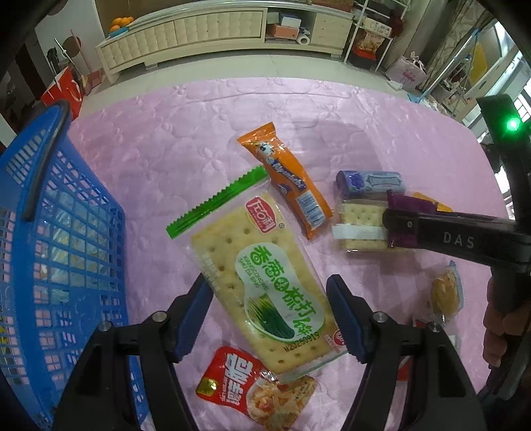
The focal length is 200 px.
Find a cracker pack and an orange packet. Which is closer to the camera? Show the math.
Cracker pack: at (251, 258), depth ~ 10.8 cm
Orange packet: at (288, 175), depth ~ 16.2 cm
Compare the depths: 10.8 < 16.2
Closer: cracker pack
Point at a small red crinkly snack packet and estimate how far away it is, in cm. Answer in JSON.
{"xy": [235, 380], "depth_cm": 12.6}
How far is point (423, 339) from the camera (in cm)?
5.7
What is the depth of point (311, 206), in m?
0.16
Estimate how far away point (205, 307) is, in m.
0.10
